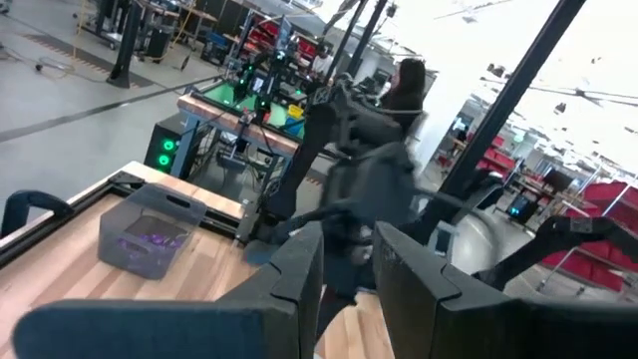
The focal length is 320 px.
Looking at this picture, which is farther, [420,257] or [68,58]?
[68,58]

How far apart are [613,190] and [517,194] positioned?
1.404 meters

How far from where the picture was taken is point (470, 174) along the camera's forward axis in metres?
0.746

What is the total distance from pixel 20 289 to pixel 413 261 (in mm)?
619

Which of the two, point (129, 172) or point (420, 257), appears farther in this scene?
point (129, 172)

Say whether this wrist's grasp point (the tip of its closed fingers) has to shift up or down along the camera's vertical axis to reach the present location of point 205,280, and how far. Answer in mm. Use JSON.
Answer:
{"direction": "down", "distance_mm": 177}

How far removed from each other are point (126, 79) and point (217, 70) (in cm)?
177.1

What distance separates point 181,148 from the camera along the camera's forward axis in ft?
5.715

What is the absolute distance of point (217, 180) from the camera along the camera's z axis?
8.726ft

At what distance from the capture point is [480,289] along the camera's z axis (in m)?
0.064

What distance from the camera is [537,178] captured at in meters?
4.626

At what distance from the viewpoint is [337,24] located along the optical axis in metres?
4.496

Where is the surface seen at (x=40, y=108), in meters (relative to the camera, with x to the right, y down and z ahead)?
(-2.259, -0.594, 2.574)

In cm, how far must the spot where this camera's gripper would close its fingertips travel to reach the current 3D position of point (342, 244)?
21.0

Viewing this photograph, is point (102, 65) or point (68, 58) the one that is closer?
point (68, 58)

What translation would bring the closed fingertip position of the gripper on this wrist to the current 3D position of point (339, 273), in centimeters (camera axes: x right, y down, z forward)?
(0.7, 6.8, 19.9)

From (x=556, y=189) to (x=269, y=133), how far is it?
178.31 inches

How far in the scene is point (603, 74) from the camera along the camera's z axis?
3456 millimetres

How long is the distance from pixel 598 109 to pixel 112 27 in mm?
6293

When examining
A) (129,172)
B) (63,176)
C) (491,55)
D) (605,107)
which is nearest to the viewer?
(129,172)

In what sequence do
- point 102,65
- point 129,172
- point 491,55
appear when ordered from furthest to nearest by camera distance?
1. point 491,55
2. point 102,65
3. point 129,172

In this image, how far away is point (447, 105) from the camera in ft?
15.430

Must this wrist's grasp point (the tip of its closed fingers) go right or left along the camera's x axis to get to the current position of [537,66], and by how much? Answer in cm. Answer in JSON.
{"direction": "right", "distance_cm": 43.7}

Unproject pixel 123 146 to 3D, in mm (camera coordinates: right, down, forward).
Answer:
(-1647, -299, 2671)

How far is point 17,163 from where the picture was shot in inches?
76.50

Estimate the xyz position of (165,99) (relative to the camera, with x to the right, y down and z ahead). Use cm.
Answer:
(-197.2, -105.3, 408.9)

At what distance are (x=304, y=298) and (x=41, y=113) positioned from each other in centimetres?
335.0
